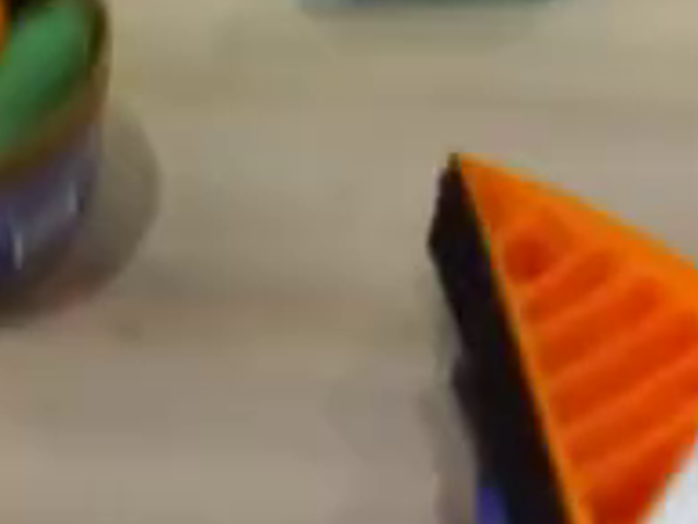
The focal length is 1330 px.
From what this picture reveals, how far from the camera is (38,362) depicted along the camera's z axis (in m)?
0.478

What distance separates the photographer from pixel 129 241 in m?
0.517

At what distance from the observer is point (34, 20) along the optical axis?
0.448m

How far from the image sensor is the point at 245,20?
0.609m

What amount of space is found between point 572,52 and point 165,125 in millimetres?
189

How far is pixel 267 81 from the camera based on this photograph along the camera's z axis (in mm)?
583

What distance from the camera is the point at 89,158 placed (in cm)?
46.5

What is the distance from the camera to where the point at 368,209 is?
1.786ft

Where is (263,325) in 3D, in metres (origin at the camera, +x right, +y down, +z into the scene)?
(-0.033, 0.023, 0.502)

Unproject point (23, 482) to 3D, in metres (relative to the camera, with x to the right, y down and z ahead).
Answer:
(-0.110, 0.075, 0.448)

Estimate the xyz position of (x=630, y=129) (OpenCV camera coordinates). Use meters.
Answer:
(0.116, -0.057, 0.592)

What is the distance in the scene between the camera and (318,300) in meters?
0.513

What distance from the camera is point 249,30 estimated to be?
605 mm

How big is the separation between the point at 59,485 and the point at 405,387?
12.8 cm
